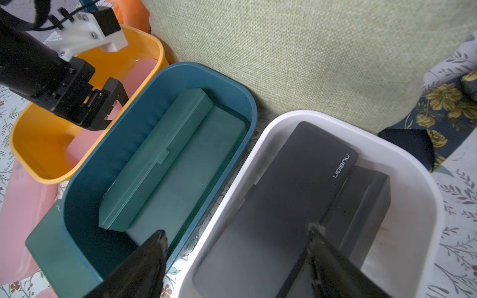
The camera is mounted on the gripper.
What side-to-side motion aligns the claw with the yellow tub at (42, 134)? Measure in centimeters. 31.8 cm left
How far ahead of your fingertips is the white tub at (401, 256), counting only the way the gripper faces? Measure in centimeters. ~3.3 cm
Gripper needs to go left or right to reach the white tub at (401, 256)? right
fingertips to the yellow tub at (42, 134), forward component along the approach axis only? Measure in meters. ~0.184 m
